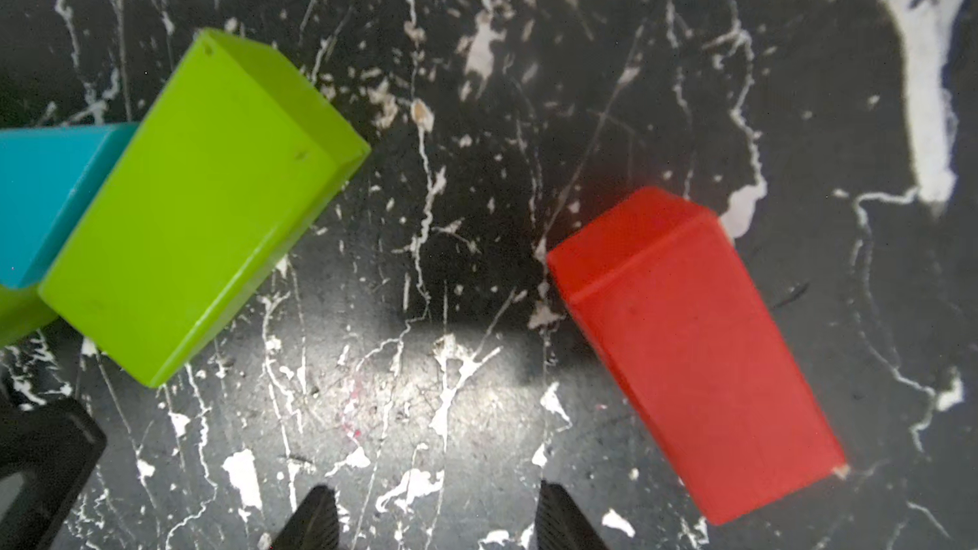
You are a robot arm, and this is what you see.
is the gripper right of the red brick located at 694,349 no
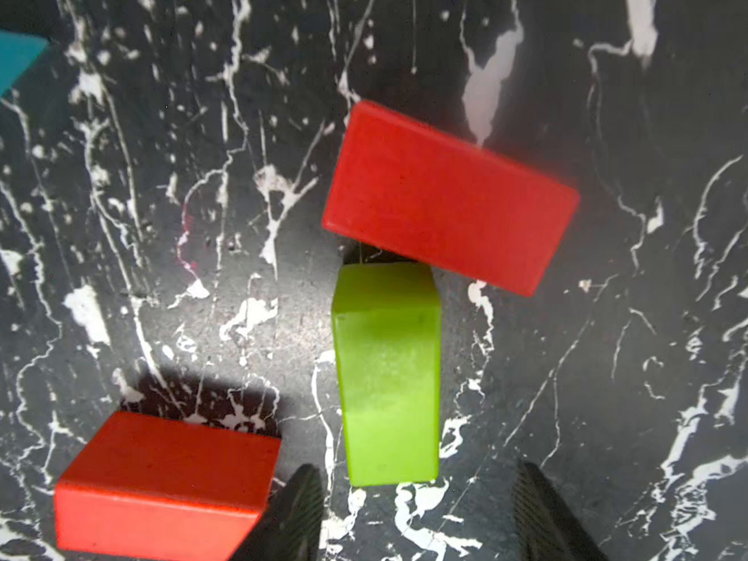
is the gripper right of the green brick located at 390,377 yes
